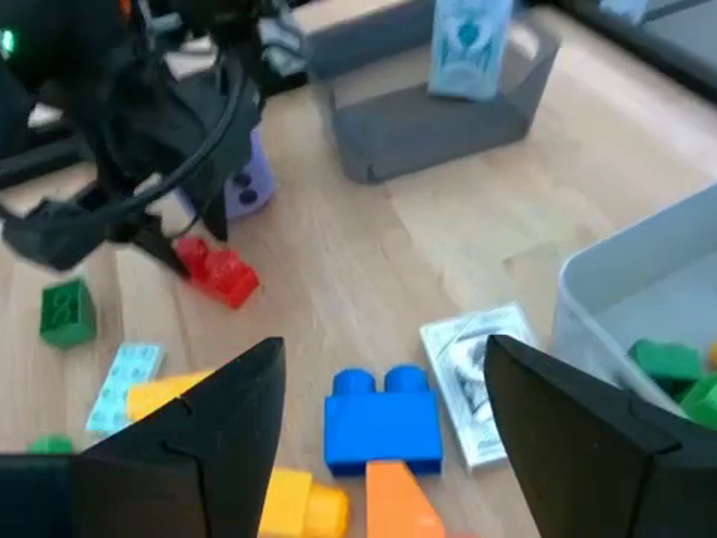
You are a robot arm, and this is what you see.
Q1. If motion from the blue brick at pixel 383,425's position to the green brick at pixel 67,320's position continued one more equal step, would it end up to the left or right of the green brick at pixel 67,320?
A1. left

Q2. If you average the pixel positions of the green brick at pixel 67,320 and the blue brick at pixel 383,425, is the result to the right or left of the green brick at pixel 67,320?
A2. right

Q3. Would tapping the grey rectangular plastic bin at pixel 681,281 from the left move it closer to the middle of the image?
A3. no

